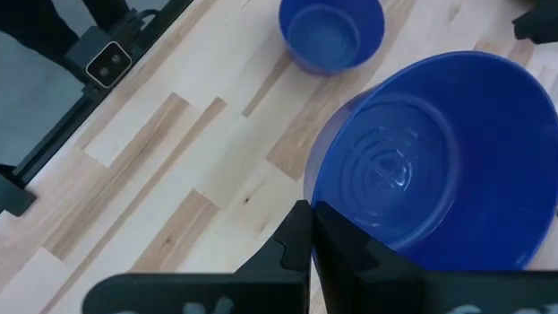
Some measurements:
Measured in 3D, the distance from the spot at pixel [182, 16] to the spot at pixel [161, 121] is thirteen centimetres.
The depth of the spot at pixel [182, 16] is thirty-four centimetres.
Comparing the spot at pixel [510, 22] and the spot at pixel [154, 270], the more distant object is the spot at pixel [510, 22].
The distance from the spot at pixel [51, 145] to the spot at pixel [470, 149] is thirty-eight centimetres.
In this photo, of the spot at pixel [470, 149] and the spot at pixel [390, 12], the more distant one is the spot at pixel [390, 12].
